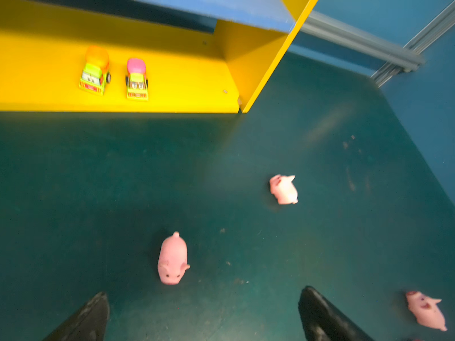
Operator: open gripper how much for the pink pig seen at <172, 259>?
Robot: 30 mm.
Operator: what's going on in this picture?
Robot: a gripper is over a dark green surface with some little pink pig toys on it, next to a yellow shelf or box holding a couple of small colorful toys.
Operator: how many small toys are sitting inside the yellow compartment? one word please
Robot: two
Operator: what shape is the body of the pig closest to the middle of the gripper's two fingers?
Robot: a rounded oval
